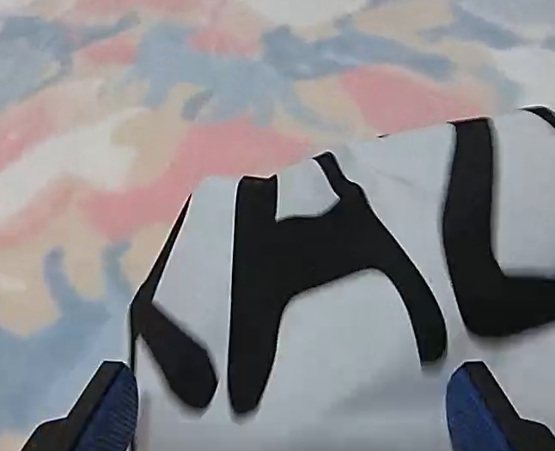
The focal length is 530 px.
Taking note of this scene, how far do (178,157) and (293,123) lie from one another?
0.076 metres

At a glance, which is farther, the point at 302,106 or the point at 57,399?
the point at 302,106

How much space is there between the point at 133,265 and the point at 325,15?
28.1cm

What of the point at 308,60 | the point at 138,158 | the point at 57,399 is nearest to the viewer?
the point at 57,399

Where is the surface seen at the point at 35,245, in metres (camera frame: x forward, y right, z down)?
(0.276, -0.136, 0.011)

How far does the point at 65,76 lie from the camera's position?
38.9 cm

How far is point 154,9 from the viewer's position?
1.476ft

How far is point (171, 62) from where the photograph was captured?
388 millimetres

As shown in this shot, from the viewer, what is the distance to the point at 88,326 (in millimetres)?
243

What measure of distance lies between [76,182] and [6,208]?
48 millimetres

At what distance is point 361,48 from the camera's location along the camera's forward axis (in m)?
0.390

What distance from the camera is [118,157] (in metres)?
0.321

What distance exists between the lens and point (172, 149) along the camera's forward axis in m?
0.321

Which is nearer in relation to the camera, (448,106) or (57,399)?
(57,399)

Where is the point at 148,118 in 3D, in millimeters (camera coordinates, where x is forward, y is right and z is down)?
(343, -87, -72)

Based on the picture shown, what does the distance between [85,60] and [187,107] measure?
0.123 m

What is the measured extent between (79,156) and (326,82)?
175 millimetres

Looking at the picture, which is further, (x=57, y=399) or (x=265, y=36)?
(x=265, y=36)

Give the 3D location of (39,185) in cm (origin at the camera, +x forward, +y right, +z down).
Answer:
(30.9, -15.0, -2.5)

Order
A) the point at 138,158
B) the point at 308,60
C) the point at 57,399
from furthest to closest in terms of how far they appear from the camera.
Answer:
the point at 308,60, the point at 138,158, the point at 57,399

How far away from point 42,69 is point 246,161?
0.220 metres

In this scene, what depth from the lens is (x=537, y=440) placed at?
0.079 meters

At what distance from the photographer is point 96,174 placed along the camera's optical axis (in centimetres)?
31.2
